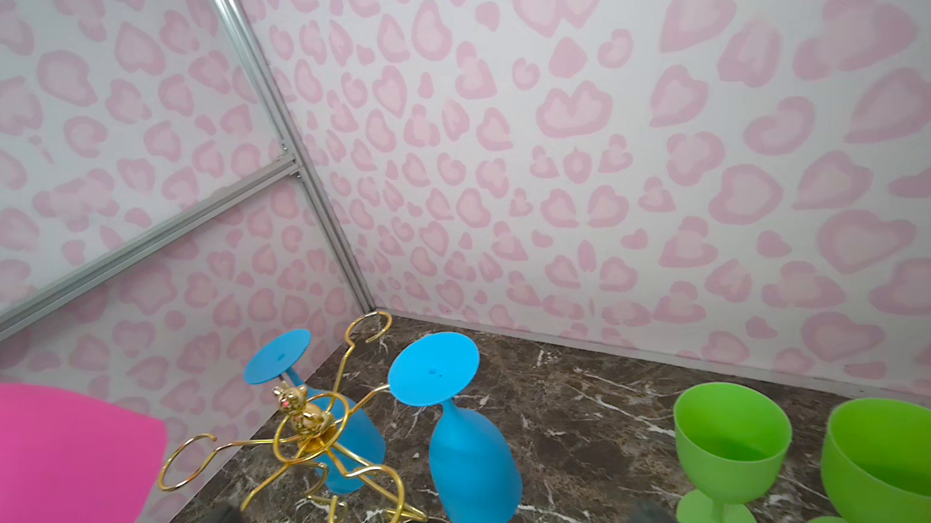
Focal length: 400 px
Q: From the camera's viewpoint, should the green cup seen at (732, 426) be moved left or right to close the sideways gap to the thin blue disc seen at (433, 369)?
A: left
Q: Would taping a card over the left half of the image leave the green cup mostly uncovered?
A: yes
